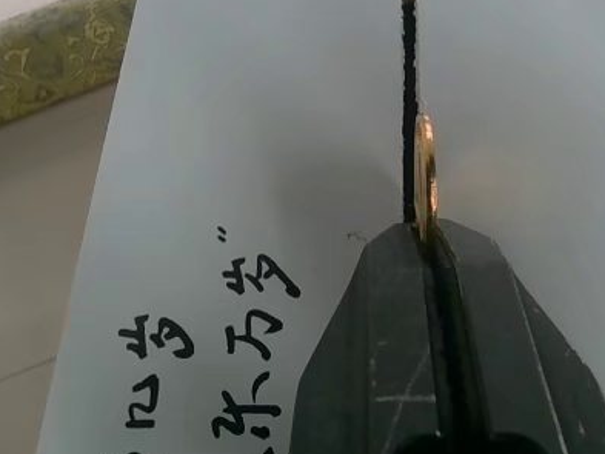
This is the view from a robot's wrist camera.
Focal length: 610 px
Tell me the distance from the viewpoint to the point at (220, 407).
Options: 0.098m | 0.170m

0.098m

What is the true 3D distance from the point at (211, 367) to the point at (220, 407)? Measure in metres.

0.007m.

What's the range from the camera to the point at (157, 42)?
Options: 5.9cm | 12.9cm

12.9cm

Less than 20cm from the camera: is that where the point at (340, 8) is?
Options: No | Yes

Yes

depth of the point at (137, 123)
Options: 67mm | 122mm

122mm

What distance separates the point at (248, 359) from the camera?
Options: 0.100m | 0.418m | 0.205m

0.100m

